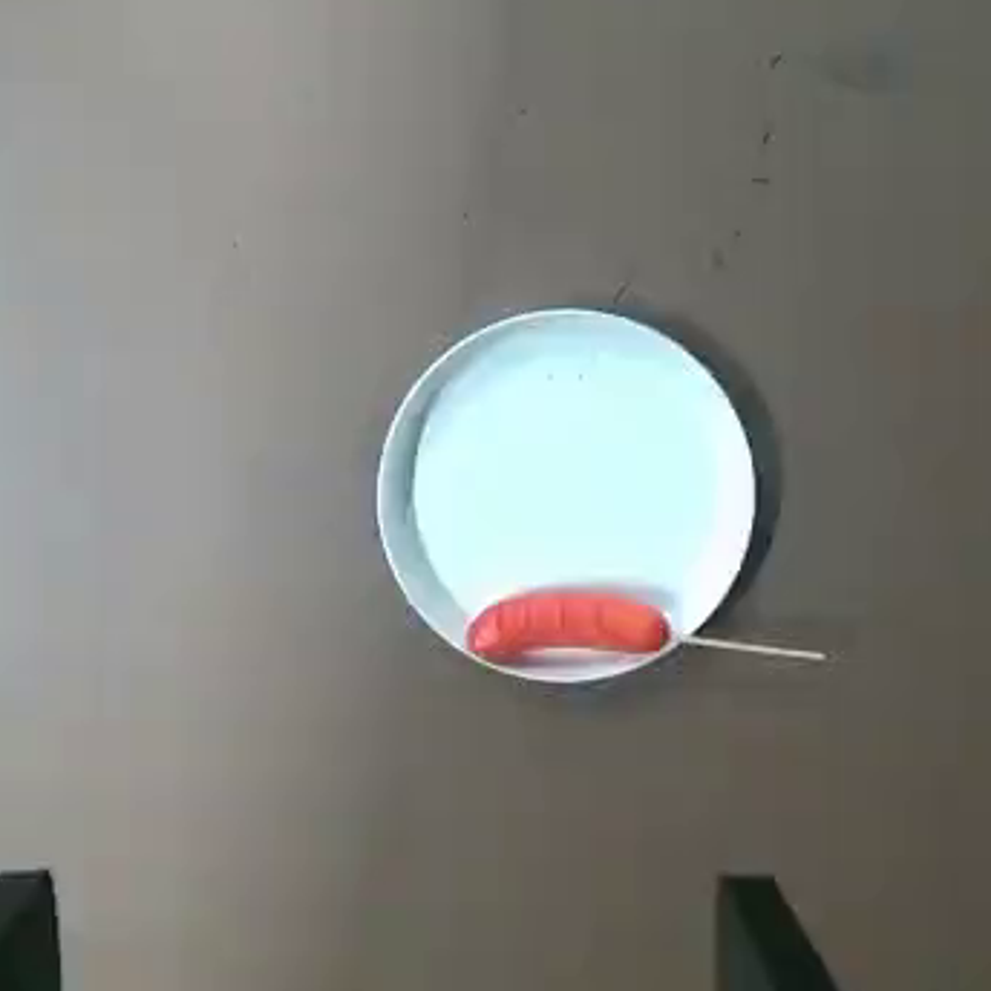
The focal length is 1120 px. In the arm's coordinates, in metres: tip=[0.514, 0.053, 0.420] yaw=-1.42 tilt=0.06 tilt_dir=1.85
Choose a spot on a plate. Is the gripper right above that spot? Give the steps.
Plate: at (563, 447)
Going straight down, the gripper lands at: (491, 502)
Gap right in the picture: about 0.037 m
Gap up in the picture: about 0.028 m
Picture right, in the arm's axes = (cos(yaw), sin(yaw)) = (cos(-1.42), sin(-1.42)) = (0.150, -0.989)
Picture up, in the arm's axes = (-sin(yaw), cos(yaw)) = (0.989, 0.150)
Move = gap right * picture right + gap up * picture up = 0.037 * (0.150, -0.989) + 0.028 * (0.989, 0.150) = (0.033, -0.032) m
Target = tip + move = (0.514, 0.053) + (0.033, -0.032) = (0.547, 0.021) m
Distance to move = sqrt(0.033^2 + (-0.032)^2) = 0.046 m
Lined up (within 0.02 m)? 0.046 >= 0.02, so no
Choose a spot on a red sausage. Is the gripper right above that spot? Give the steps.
Red sausage: at (603, 620)
Going straight down, the gripper lands at: (491, 502)
Gap right in the picture: about 0.056 m
Gap up in the picture: about -0.054 m
Picture right, in the arm's axes = (cos(yaw), sin(yaw)) = (cos(-1.42), sin(-1.42)) = (0.150, -0.989)
Picture up, in the arm's axes = (-sin(yaw), cos(yaw)) = (0.989, 0.150)
Move = gap right * picture right + gap up * picture up = 0.056 * (0.150, -0.989) + (-0.054) * (0.989, 0.150) = (-0.045, -0.063) m
Target = tip + move = (0.514, 0.053) + (-0.045, -0.063) = (0.469, -0.010) m
Distance to move = sqrt((-0.045)^2 + (-0.063)^2) = 0.077 m
Lined up (within 0.02 m)? 0.077 >= 0.02, so no
